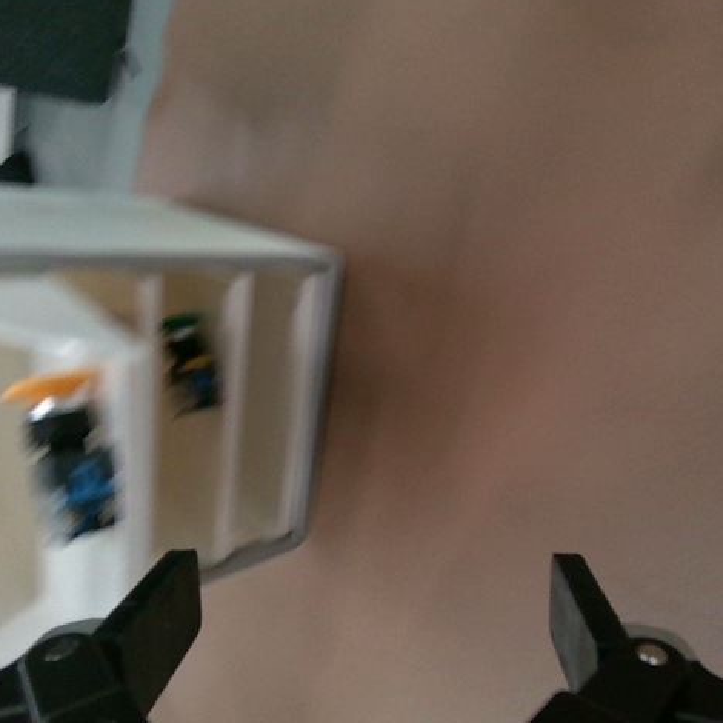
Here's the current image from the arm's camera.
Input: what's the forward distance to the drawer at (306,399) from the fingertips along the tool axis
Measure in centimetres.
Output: 35.0 centimetres
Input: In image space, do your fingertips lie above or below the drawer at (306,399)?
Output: below
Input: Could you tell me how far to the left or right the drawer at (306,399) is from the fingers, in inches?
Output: 3.2 inches to the left
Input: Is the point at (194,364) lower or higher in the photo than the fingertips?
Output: higher
